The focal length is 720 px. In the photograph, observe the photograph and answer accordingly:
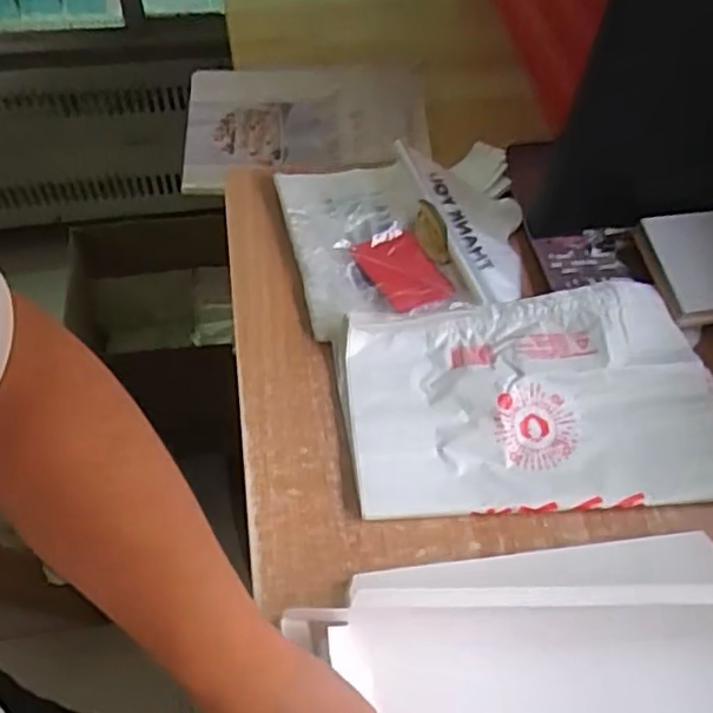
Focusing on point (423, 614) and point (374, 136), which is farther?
point (374, 136)

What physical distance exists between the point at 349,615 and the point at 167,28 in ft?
3.624

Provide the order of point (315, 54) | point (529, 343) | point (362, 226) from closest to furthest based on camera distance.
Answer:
point (529, 343)
point (362, 226)
point (315, 54)

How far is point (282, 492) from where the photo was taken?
537 millimetres

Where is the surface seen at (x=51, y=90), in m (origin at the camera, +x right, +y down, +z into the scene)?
(-0.523, -0.452, 1.268)

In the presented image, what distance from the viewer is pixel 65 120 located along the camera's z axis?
52.67 inches

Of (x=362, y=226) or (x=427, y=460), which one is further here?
(x=362, y=226)

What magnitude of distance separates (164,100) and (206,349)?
1.691 feet

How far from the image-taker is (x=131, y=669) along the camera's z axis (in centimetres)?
111.4

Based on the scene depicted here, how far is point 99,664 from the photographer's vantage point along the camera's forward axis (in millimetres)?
1105

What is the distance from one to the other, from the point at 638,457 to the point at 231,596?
35.4cm

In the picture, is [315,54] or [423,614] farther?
[315,54]

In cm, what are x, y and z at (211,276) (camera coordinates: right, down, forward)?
(-26.1, -14.0, 131.3)

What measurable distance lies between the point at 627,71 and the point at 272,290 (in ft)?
1.068

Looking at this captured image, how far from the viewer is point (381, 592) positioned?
0.459 m

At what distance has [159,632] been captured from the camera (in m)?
0.330

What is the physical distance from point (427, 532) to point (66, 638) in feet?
2.777

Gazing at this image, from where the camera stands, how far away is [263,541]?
20.24 inches

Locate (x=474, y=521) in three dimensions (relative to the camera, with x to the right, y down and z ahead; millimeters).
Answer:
(88, 124, 526)

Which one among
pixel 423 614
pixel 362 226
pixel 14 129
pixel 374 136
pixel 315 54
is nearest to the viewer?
pixel 423 614

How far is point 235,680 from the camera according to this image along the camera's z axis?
1.110ft

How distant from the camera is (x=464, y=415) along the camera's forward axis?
0.567 meters

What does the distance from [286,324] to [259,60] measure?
513mm
